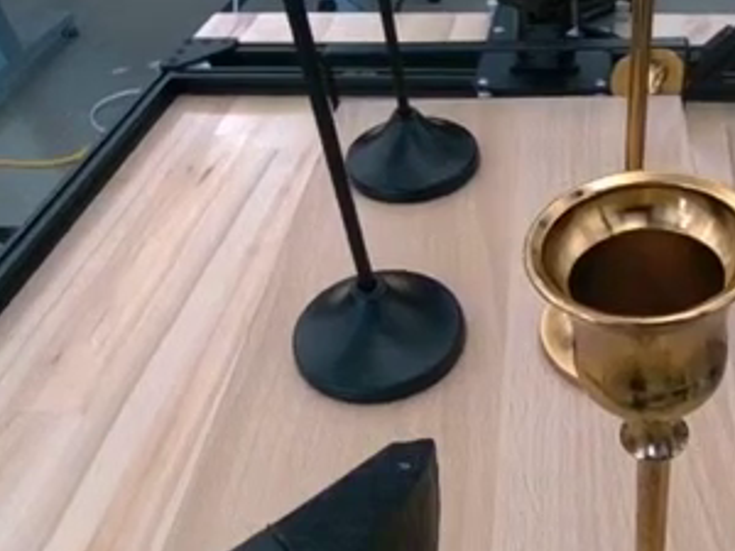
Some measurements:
Q1. I'd like to know which is nearer the camera: the gold holder @ (645, 473) or the surface at (552, 184).
A1. the gold holder @ (645, 473)

Q2. Tell me the distance from the viewpoint to the surface at (187, 510). Answer in centimetres.
A2. around 28.4 cm

Q3. distance from camera to the surface at (42, 101)? Answer in centimetres.
A3. around 298.1 cm

Q4. Find the depth of the surface at (403, 348). Answer in centimetres.
A4. around 30.6 cm

Q5. Of the surface at (251, 464) and the surface at (452, 241), which one is farther from the camera?
A5. the surface at (452, 241)

